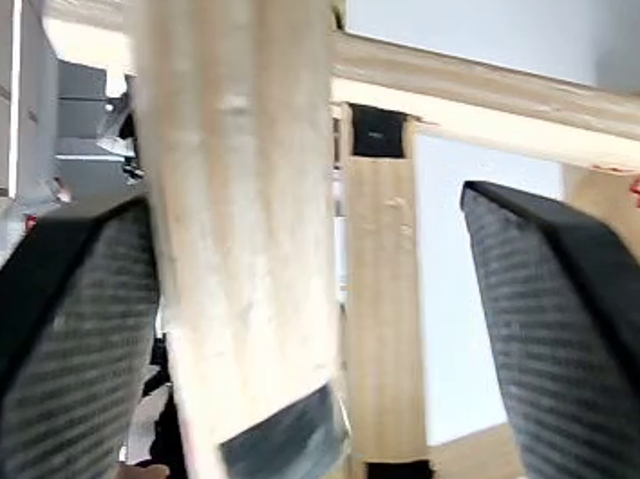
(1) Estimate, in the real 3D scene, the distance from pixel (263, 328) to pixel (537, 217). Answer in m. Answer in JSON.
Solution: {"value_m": 0.045}
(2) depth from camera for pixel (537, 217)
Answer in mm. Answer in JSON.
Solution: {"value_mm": 73}
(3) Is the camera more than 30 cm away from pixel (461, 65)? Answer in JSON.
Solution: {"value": false}
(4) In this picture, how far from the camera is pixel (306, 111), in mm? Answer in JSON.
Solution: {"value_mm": 76}
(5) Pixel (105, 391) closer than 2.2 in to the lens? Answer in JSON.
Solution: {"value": false}
